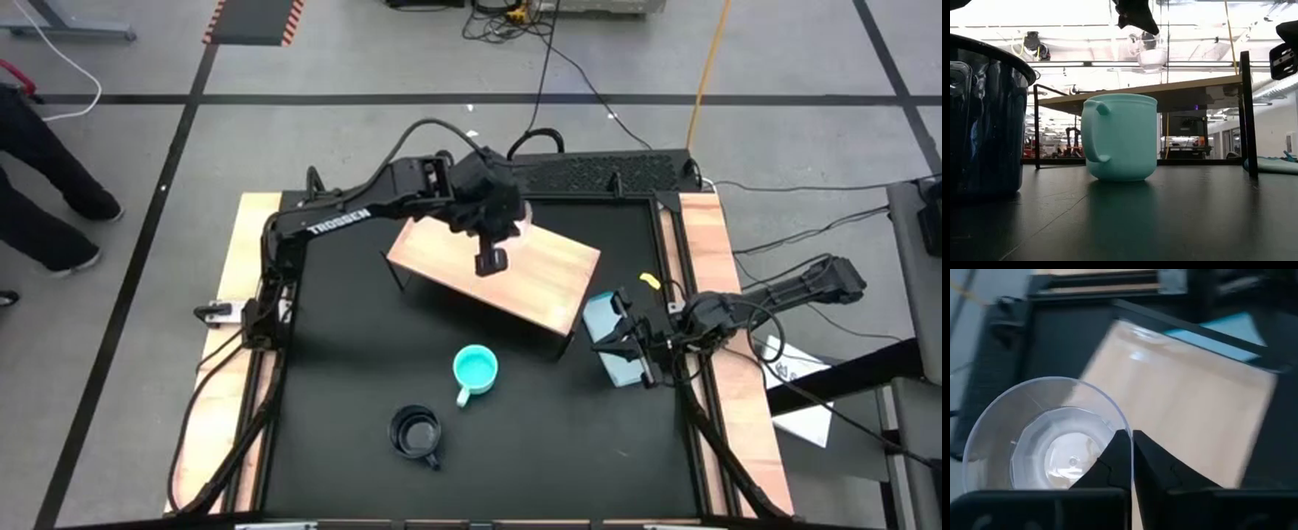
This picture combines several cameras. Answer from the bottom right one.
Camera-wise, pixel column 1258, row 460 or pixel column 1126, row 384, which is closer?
pixel column 1126, row 384
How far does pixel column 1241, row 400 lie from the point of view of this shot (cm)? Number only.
26.1
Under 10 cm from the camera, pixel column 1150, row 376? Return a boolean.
False
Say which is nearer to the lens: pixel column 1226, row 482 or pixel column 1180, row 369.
pixel column 1226, row 482
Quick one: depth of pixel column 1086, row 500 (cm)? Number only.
3.5
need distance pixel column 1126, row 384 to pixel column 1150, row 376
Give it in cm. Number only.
3.0
